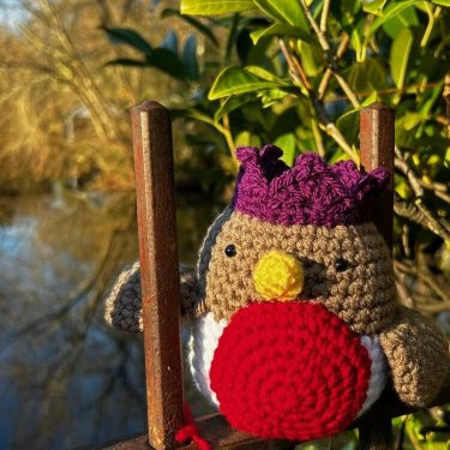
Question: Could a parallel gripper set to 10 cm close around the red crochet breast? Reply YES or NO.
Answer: YES

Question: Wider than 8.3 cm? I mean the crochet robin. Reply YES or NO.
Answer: YES

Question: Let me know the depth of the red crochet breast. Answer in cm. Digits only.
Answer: 36.9

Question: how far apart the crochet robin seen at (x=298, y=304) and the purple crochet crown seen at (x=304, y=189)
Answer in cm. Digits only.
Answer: 4.6

